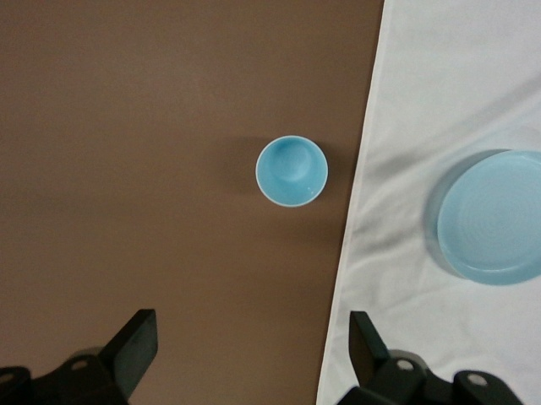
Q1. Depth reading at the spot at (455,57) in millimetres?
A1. 390

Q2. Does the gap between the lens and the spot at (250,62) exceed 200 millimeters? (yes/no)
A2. yes

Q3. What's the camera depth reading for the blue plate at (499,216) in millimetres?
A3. 432

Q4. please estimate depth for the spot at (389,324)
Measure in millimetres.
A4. 487

